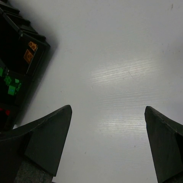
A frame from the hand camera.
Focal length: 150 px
Measured left/right from the fingertips, the tray at pixel (37, 38) sits 20 centimetres to the left.
In the gripper's forward direction, the gap from the tips to the tray at pixel (37, 38) measures 28 centimetres.
